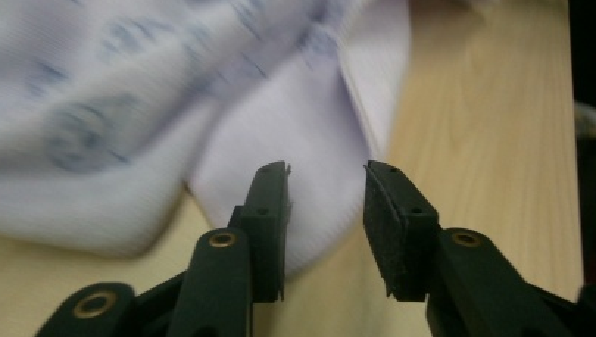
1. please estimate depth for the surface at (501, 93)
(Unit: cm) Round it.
I'd say 21 centimeters.
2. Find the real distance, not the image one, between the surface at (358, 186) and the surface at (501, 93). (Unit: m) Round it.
approx 0.15 meters
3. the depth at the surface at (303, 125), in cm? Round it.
Close to 15 centimeters.
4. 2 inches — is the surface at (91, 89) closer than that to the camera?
no
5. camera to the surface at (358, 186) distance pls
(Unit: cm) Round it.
13 centimeters from the camera.
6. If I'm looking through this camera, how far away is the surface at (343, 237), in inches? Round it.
It's about 5 inches away.
